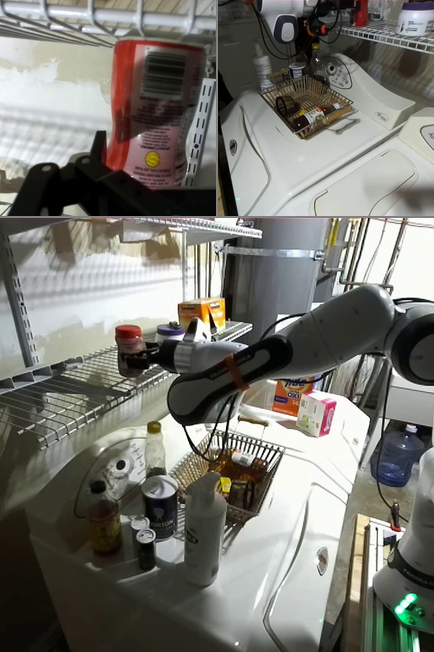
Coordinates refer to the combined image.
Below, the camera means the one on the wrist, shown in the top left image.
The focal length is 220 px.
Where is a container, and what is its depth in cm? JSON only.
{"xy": [156, 114], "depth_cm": 15.1}
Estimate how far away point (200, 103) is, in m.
0.426
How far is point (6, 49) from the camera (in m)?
0.484
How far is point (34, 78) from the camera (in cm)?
48.9
